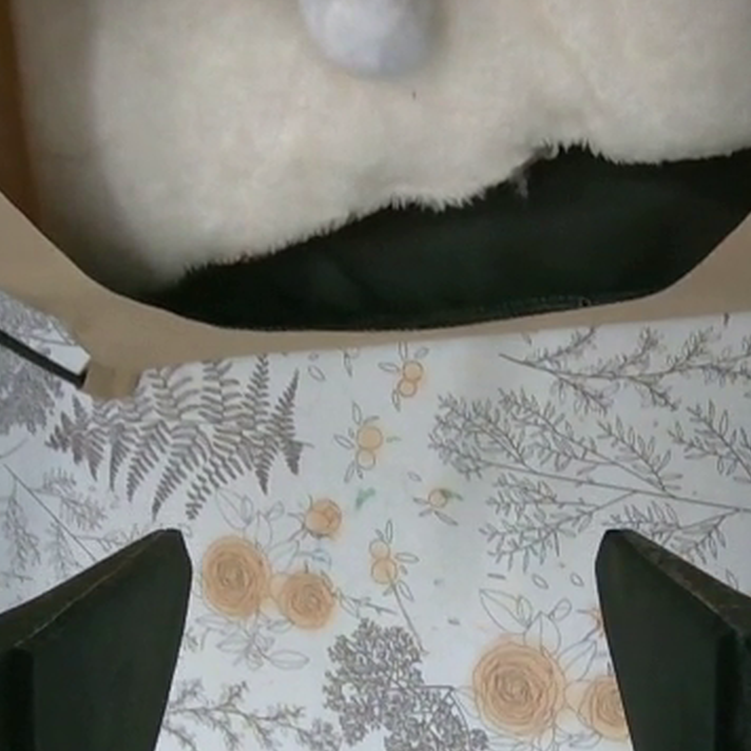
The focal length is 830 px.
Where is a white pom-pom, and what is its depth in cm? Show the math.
Pixel: (370, 11)
Edges: (307, 26), (433, 1)
Apparent size = sqrt((433 - 307)**2 + (26 - 1)**2) = 128 px
Physical size ~ 3.9 cm
Distance from the camera = focal length * physical size / apparent size = 830 * 3.9 / 128 = 25.3 cm
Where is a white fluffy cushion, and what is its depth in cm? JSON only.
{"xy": [602, 81], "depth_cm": 26.9}
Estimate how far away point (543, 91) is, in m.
0.276
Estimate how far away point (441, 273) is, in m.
0.355
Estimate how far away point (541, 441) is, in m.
0.352
